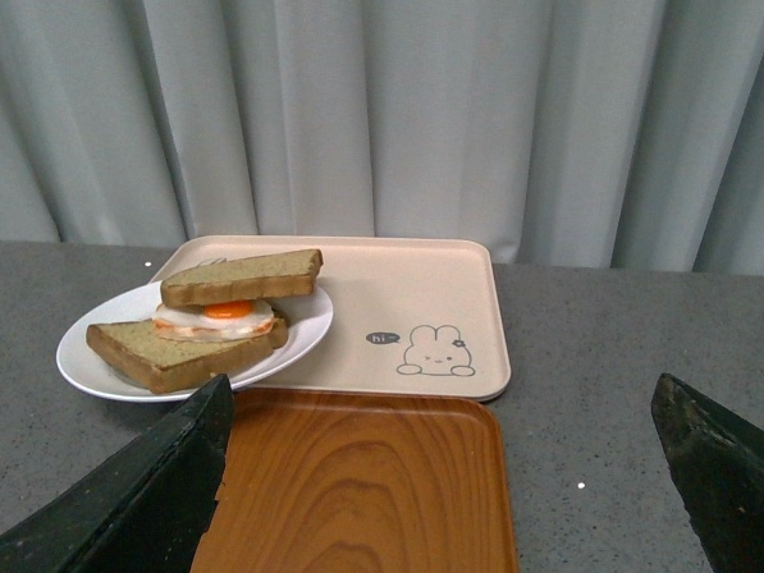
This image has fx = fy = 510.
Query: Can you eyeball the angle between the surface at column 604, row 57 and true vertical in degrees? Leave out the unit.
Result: 1
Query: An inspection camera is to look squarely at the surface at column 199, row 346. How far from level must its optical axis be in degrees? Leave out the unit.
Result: 76
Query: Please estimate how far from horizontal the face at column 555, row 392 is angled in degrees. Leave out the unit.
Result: 0
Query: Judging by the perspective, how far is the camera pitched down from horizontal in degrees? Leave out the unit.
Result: 33
